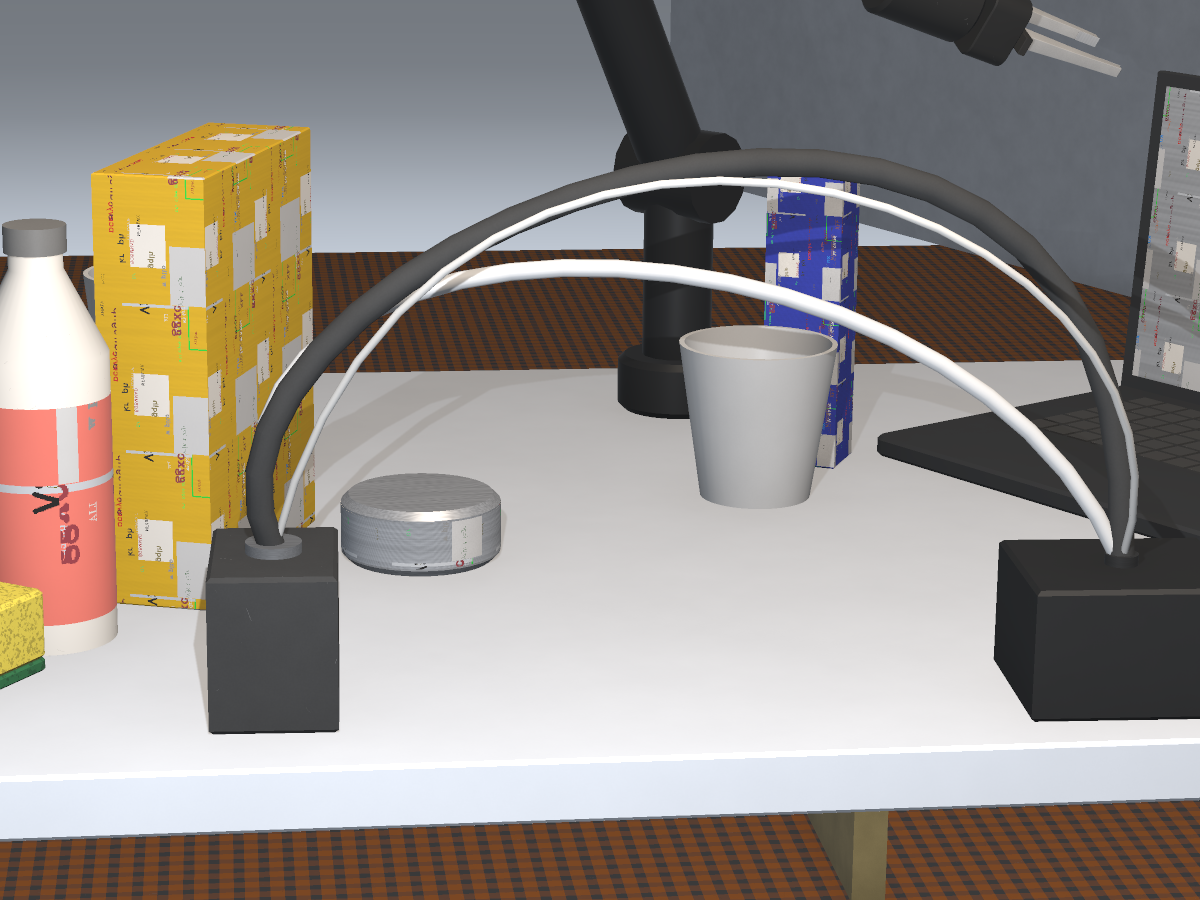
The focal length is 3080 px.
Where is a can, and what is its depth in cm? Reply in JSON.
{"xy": [420, 524], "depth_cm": 159.6}
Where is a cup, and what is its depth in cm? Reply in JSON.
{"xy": [756, 411], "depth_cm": 171.5}
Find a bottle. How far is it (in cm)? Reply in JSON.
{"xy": [55, 443], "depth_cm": 145.1}
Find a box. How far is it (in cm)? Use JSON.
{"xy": [200, 340], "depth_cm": 151.0}
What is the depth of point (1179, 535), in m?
1.67
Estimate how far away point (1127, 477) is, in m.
1.42
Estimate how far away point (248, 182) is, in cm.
155.5
